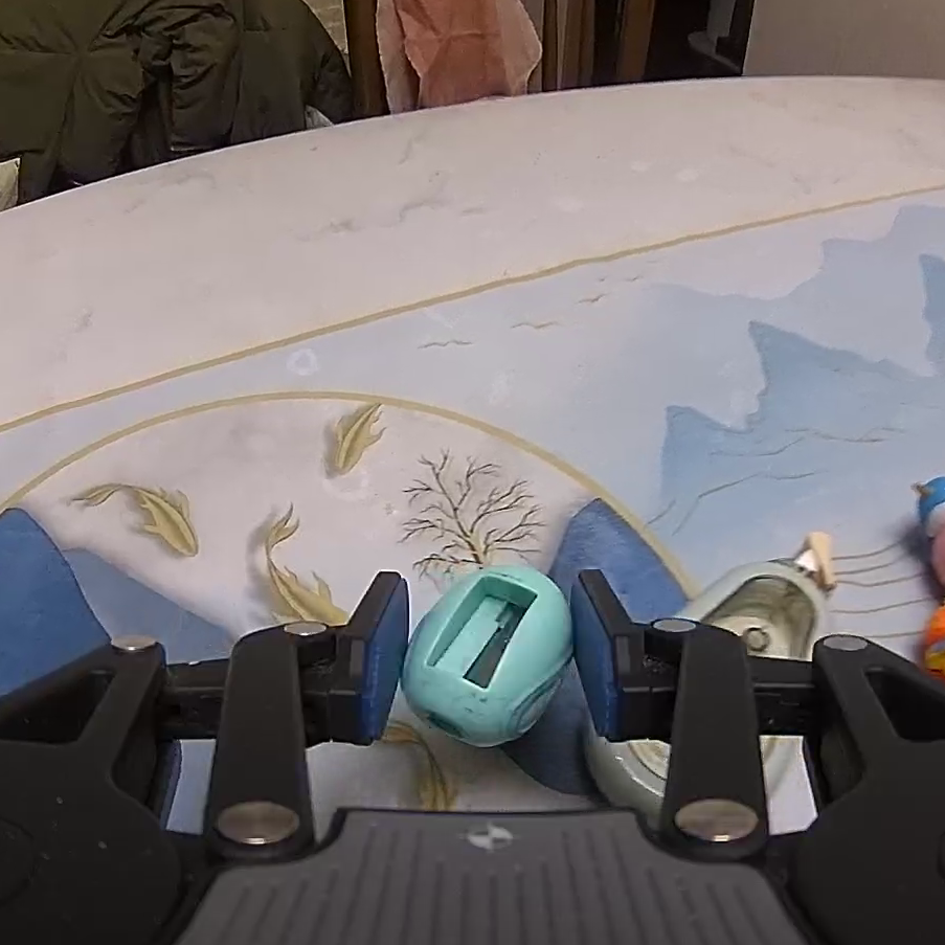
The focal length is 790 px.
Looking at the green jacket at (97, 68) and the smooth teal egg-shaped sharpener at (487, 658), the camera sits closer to the smooth teal egg-shaped sharpener.
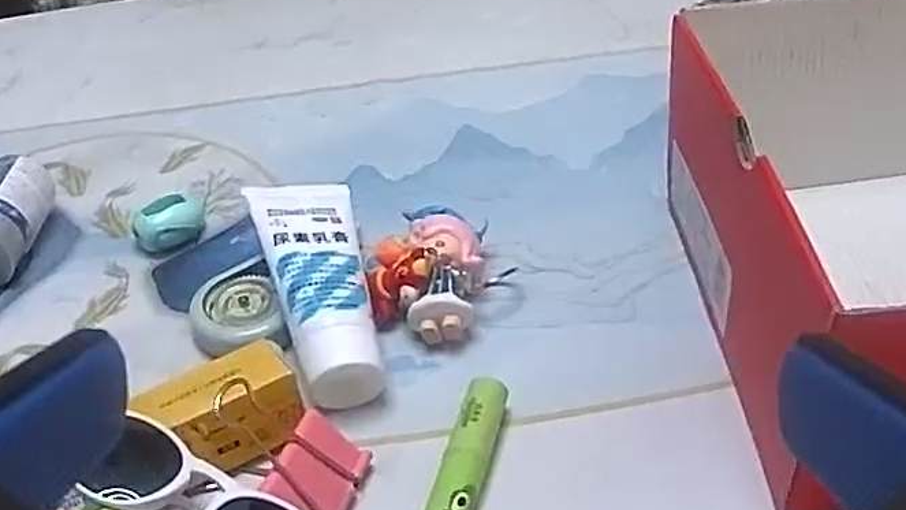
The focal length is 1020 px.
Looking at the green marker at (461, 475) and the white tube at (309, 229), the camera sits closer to the green marker.
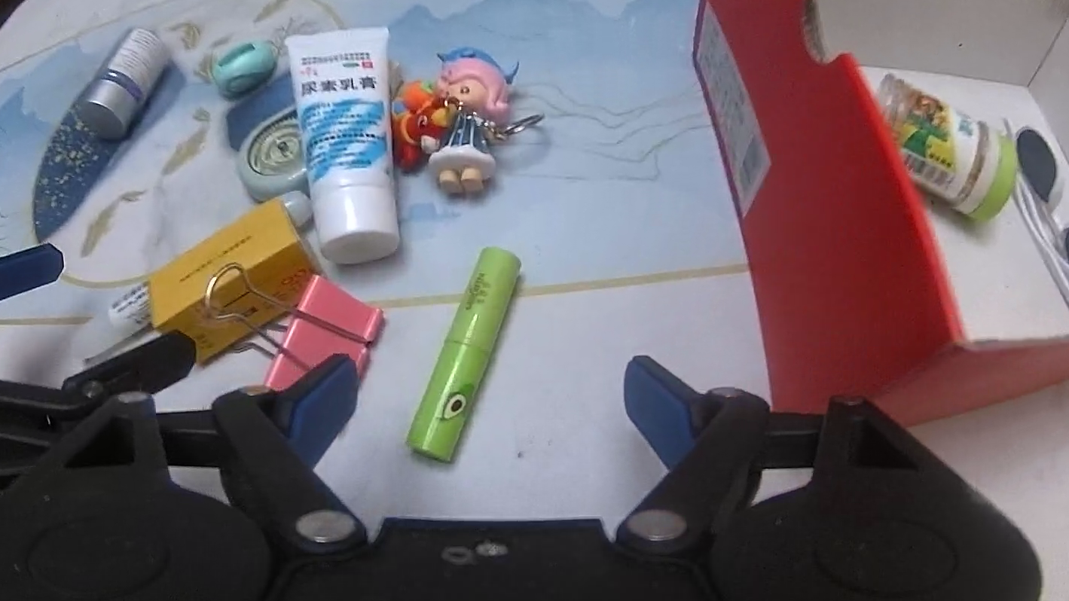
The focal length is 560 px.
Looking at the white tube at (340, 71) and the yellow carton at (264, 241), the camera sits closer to the yellow carton.
